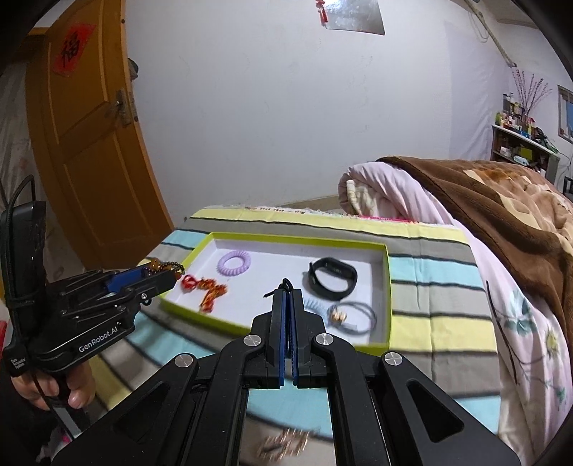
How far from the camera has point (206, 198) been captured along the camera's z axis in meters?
1.340

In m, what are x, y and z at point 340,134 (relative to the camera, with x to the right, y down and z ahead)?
(0.333, -0.639, 1.196)

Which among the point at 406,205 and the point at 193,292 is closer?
the point at 193,292

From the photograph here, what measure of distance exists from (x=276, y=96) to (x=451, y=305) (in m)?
1.228

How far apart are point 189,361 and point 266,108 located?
1272mm

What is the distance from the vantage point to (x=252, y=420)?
0.500ft

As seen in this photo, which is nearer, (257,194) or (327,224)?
(327,224)

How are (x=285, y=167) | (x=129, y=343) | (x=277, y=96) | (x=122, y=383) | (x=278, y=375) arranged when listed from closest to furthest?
1. (x=278, y=375)
2. (x=122, y=383)
3. (x=129, y=343)
4. (x=277, y=96)
5. (x=285, y=167)

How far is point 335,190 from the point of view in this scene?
141.2 cm

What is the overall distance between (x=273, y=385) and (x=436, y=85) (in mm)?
1830

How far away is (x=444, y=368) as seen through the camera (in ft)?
0.498

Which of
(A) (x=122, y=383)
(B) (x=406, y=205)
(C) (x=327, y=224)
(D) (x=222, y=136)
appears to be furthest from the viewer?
(D) (x=222, y=136)

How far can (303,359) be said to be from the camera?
72 mm

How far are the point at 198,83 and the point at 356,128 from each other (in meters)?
0.968

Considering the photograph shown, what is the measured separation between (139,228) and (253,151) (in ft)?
2.596

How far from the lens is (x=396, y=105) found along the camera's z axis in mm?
1093

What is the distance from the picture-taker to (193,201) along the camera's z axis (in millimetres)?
1342

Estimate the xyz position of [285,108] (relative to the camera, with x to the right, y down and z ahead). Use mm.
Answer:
(2, -739, 1079)

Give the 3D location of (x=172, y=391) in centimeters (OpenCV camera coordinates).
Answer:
(-3.5, 4.6, 5.0)

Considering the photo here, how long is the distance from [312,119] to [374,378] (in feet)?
4.296

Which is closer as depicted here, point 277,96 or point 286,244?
point 286,244

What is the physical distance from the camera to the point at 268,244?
339 mm

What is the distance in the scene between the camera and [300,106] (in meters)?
1.078
